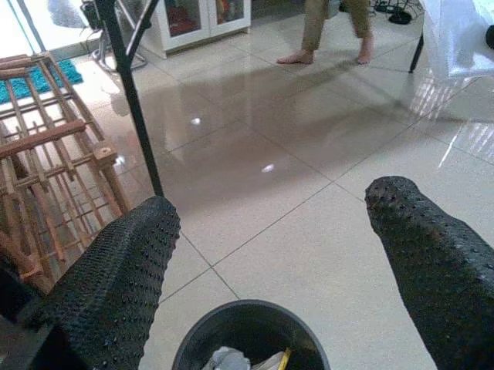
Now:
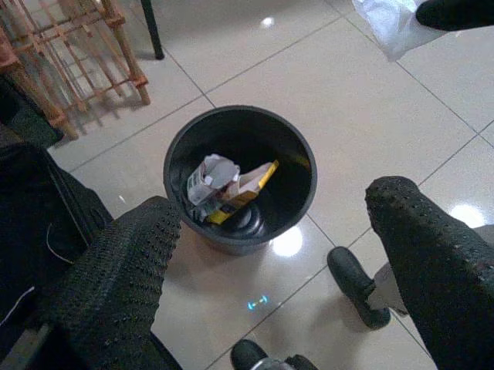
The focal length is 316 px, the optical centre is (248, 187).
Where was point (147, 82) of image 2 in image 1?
hidden
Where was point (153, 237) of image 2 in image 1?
on the gripper
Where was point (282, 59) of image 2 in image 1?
[284, 226]
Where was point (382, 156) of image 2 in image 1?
[398, 322]
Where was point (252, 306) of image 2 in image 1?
out of view
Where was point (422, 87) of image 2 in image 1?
hidden
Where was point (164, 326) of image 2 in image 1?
out of view
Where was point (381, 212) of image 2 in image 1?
on the gripper
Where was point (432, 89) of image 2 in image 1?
hidden
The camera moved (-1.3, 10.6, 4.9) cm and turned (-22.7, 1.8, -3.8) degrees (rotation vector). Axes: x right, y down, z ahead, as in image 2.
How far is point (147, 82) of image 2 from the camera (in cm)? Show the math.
Match in image 1: hidden, so can't triangulate
Depth by eye ~ 77.2 cm
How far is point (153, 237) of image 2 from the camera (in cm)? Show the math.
Match in image 1: it moves with the camera, so can't triangulate
Depth by eye ~ 8.1 cm
